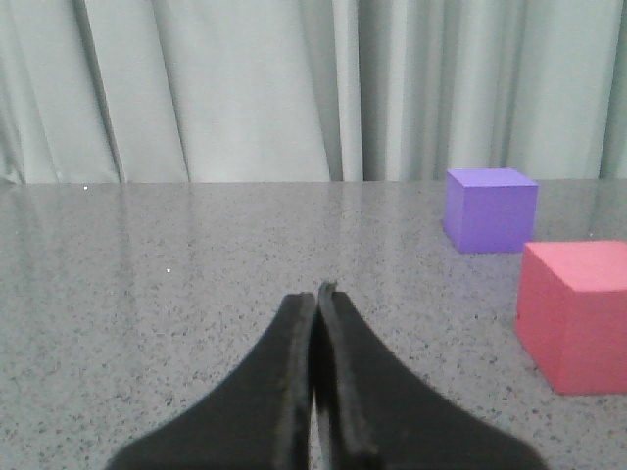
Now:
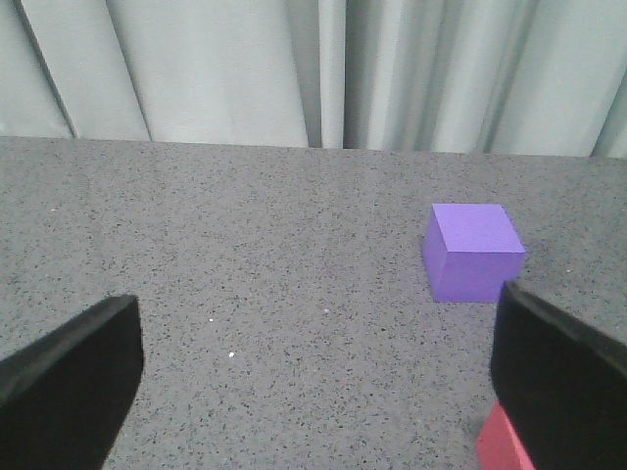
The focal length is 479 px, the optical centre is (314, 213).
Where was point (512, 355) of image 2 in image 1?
on the gripper
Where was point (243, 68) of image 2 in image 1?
[273, 108]
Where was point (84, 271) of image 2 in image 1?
[124, 245]
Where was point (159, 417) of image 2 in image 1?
[190, 320]
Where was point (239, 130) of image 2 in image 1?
[268, 168]
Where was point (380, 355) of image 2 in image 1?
[409, 282]
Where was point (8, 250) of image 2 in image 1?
[55, 236]
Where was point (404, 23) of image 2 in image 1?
[408, 64]
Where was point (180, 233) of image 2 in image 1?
[214, 224]
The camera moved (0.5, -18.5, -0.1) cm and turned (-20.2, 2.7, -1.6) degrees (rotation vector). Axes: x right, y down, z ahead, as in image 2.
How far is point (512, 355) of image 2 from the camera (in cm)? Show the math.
Same point in image 1: it moves with the camera, so can't triangulate
Depth ≈ 9.0 cm
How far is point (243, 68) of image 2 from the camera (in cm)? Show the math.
Same point in image 1: (273, 108)
Lens distortion: small
Without the rotation = (273, 108) rotated by (20.2, -2.7, 1.6) degrees = (248, -96)
Parallax in y = -96 - 68 = -164 px
Pixels from centre = -96 - 213 = -309 px
Depth = (focal length · move down - pixels from centre · move ahead) / parallax = (479 · (-18.5) - (-309) · (-0.1)) / (-164) = (-8861.5 - 30.9) / (-164) = -8892.4 / (-164) = 54.2 cm
